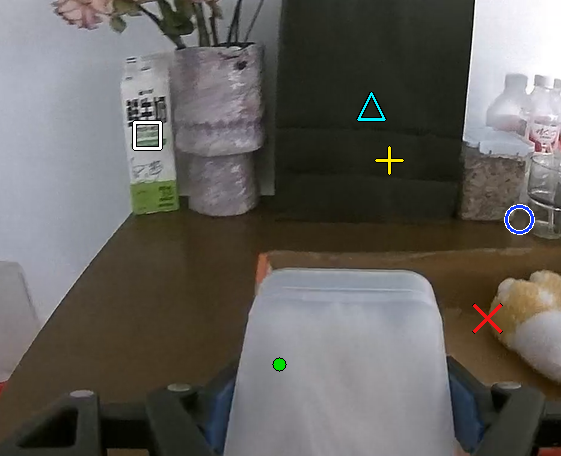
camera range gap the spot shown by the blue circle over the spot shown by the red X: 0.224 m.
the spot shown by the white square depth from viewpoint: 0.618 m.
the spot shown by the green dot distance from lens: 0.121 m.
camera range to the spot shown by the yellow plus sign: 0.588 m.
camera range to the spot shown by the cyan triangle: 0.564 m.
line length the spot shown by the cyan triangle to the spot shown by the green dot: 0.499 m.
